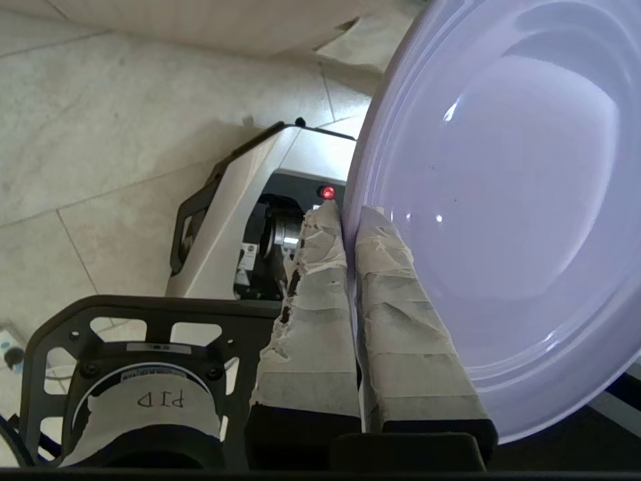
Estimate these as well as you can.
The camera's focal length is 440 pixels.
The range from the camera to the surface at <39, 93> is 899 mm.
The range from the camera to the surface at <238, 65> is 1012 mm.
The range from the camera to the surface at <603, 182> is 201 mm.
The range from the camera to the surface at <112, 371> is 259 mm.
